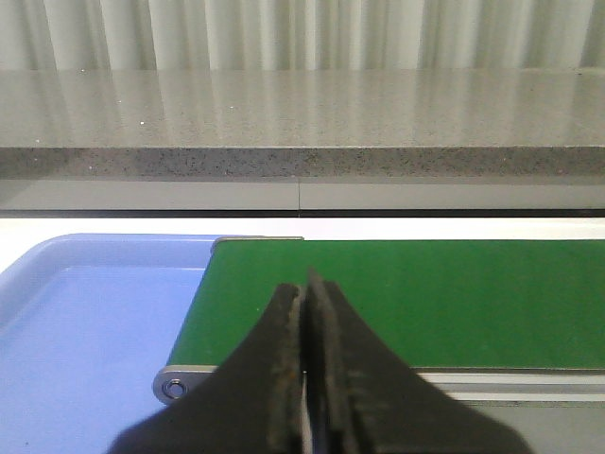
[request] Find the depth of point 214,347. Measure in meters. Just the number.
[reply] 0.285
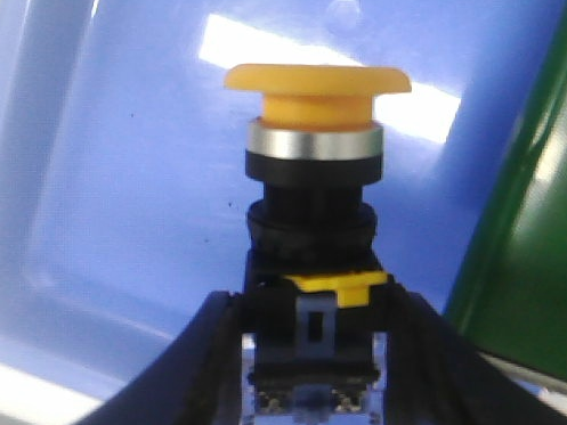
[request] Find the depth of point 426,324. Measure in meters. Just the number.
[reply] 0.103
